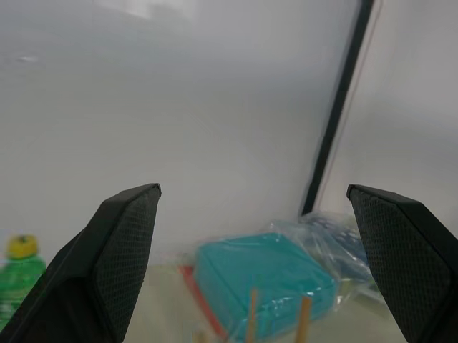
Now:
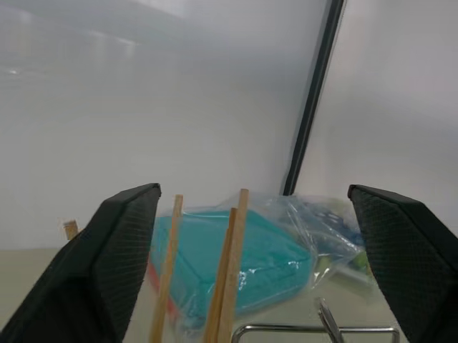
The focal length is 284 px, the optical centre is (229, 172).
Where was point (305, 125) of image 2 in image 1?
[326, 143]
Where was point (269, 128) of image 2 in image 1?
[292, 148]
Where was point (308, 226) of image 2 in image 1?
[332, 252]
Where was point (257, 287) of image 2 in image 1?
[290, 313]
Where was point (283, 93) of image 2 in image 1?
[306, 114]
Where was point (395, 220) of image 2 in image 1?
on the gripper
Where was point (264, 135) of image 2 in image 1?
[287, 154]
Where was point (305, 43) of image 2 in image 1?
[328, 67]
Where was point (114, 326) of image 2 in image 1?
on the gripper
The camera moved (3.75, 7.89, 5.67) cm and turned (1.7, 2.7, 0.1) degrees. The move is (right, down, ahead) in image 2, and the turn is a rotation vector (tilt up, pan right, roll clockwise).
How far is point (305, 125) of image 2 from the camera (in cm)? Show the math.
In image 1: (326, 143)
Lens distortion: small
With the camera's turn undone = (326, 143) rotated by (-1.7, -2.7, -0.1) degrees = (311, 152)
Parallax in y = 152 - 125 = 27 px
Pixels from centre = 152 - 172 = -20 px
Depth = (focal length * move down - pixels from centre * move ahead) / parallax = (284 * 7.89 - (-20) * 5.67) / 27 = (2240.76 - (-113.4)) / 27 = 2354.16 / 27 = 87.2 cm
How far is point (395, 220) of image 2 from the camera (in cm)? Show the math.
In image 1: it moves with the camera, so can't triangulate
Estimated depth: about 7.6 cm
